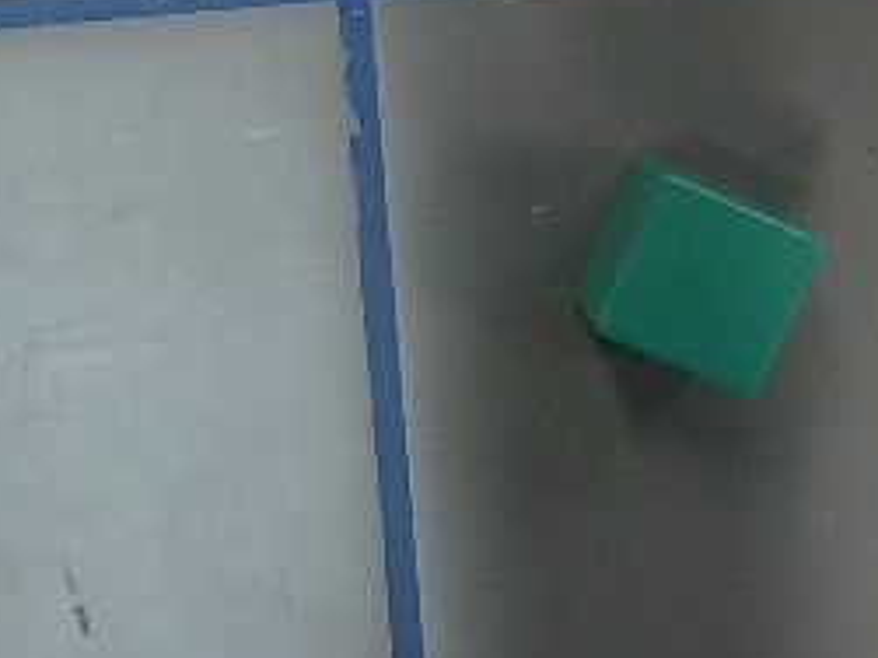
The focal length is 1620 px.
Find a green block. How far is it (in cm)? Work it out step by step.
Position in the image: (694, 278)
Edge pixels: (604, 236), (792, 320)
Span in pixels = √((792 − 604)² + (320 − 236)²) = 206 px
True span ≈ 5.7 cm
Distance = focal length × true span / span in pixels = 1620 × 5.7 / 206 = 44.8 cm
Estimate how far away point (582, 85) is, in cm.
49.4
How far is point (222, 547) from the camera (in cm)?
51.2
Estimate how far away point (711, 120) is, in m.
0.494
